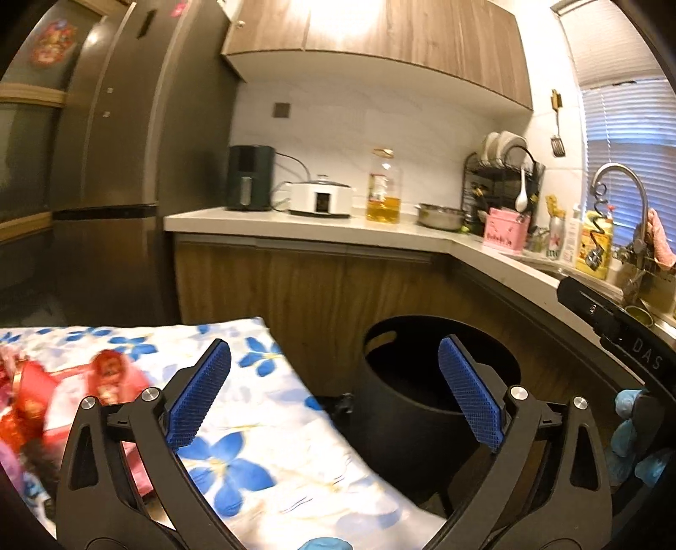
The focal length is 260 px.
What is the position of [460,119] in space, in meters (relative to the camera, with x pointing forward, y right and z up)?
(1.177, 0.723, 0.864)

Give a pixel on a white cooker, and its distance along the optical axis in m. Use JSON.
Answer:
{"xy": [320, 198], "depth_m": 0.982}

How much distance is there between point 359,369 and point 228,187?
39.61 inches

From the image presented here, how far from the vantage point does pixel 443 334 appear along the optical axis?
39.3cm

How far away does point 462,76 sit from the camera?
808 millimetres

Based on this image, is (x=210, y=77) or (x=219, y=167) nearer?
(x=210, y=77)

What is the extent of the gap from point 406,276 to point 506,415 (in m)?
0.804

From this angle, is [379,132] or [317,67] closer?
[317,67]

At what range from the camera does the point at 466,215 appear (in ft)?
3.651

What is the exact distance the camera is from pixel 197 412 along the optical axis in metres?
0.072

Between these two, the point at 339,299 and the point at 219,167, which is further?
the point at 219,167

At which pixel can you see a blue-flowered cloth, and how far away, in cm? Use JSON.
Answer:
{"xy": [253, 423], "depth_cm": 24.6}

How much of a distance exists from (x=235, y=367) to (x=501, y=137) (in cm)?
130.2

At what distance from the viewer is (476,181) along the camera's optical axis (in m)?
1.254

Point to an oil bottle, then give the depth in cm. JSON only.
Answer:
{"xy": [382, 186], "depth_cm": 107.2}

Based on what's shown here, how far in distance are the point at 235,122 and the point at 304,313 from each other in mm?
1079

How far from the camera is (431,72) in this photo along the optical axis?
0.840 metres

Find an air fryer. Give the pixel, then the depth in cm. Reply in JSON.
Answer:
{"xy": [249, 178], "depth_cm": 99.6}

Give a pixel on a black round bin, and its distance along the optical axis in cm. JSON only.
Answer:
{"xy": [405, 406], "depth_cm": 21.2}

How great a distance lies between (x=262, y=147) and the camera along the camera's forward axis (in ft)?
3.381

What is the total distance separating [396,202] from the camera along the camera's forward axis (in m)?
1.104

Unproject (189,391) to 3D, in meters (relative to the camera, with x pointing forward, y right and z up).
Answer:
(0.069, -0.049, -0.041)
